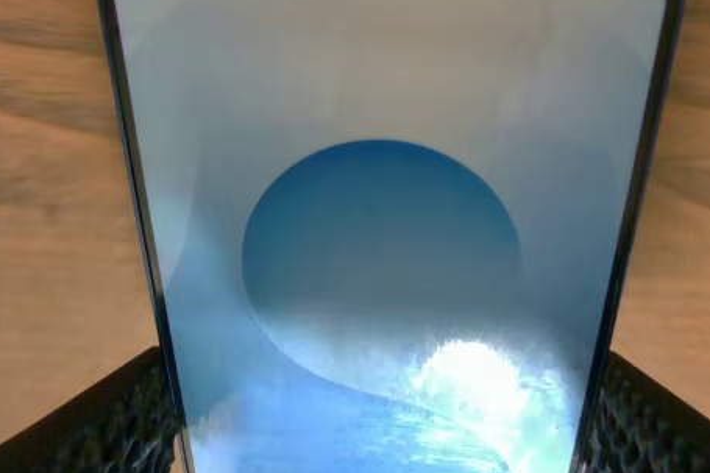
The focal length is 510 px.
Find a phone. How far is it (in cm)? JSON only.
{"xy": [392, 75], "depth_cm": 7.2}
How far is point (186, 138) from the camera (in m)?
0.075
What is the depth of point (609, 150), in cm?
7.3
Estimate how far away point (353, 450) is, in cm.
9.5
